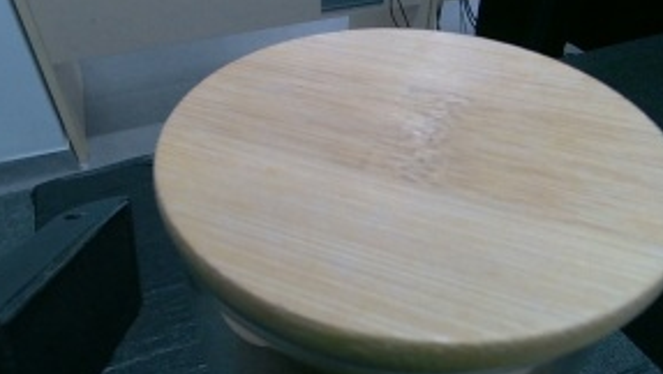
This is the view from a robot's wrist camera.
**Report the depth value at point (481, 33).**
Point (481, 33) sits 160.7 centimetres from the camera.

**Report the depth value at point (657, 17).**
Point (657, 17) sits 132.2 centimetres from the camera.

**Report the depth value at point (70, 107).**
Point (70, 107) sits 150.7 centimetres from the camera.

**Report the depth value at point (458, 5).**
Point (458, 5) sits 186.3 centimetres from the camera.

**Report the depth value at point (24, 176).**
Point (24, 176) sits 151.9 centimetres from the camera.

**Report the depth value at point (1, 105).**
Point (1, 105) sits 138.2 centimetres from the camera.

